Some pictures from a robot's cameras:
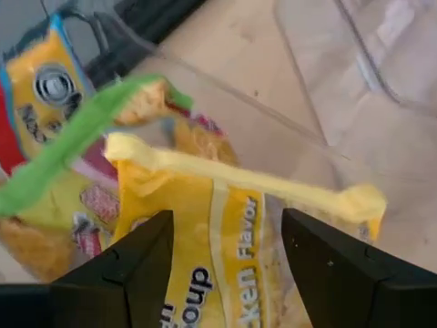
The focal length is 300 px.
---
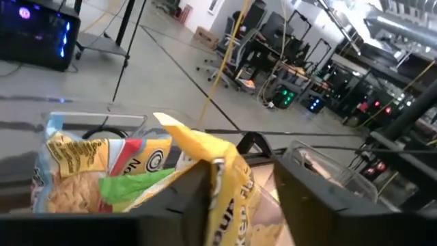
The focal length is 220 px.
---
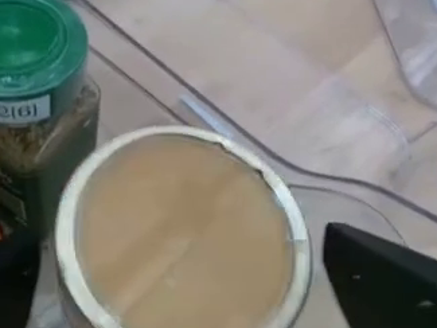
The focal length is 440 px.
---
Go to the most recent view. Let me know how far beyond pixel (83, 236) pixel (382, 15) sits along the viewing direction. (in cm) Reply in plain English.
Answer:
26.8cm farther.
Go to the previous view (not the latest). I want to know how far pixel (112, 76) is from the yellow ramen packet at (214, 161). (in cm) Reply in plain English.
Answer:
It comes to 249.2cm.
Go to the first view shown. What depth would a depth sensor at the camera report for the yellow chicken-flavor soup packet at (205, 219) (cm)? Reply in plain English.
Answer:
I'd estimate 10.6cm.
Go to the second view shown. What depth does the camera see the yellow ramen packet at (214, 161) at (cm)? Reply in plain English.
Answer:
It's 8.9cm away.
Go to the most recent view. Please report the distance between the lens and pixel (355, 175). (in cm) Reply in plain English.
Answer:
Maybe 27.4cm.
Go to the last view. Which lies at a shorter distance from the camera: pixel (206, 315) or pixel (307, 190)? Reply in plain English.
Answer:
Pixel (206, 315) is closer to the camera.
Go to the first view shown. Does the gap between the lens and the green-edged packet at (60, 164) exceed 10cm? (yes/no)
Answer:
Yes
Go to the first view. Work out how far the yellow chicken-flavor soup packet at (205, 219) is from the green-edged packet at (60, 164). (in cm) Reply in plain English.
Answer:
~6.5cm
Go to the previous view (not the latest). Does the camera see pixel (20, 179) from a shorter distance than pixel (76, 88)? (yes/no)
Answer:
Yes
